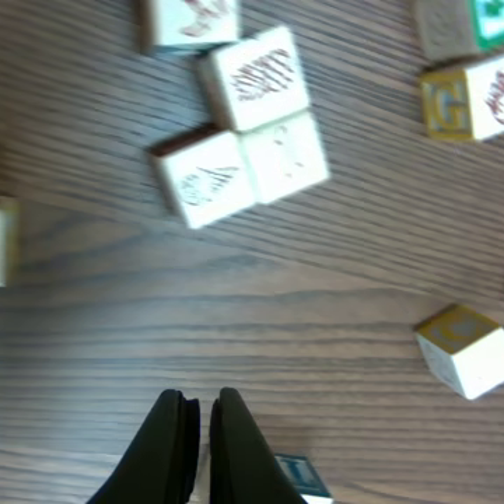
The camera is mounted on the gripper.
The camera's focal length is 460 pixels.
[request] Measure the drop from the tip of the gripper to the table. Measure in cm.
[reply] The tips are 11.9cm up.
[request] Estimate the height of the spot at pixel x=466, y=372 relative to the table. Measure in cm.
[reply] It's 3.0cm up.
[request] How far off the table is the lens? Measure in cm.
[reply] It's 20.0cm up.
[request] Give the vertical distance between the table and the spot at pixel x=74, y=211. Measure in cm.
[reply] Its height is 0.0cm.
